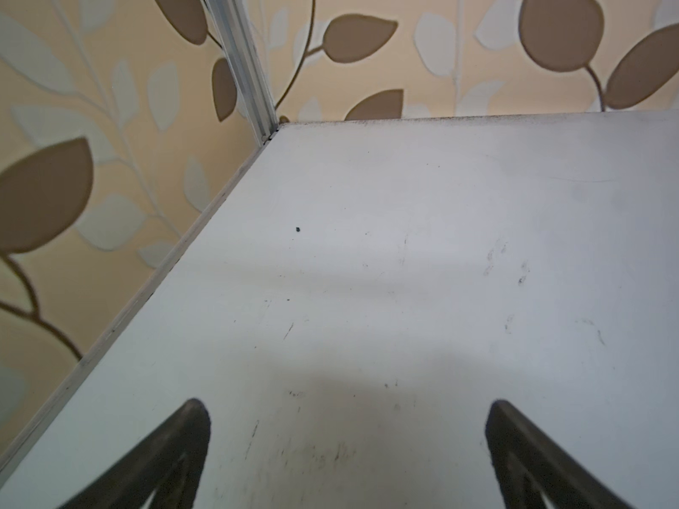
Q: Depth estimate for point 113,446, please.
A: Roughly 0.188 m.
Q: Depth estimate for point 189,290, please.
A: Roughly 0.265 m.
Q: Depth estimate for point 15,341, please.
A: Roughly 0.240 m.
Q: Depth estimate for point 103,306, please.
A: Roughly 0.301 m.
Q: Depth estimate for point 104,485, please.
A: Roughly 0.065 m.
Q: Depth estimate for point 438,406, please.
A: Roughly 0.169 m.
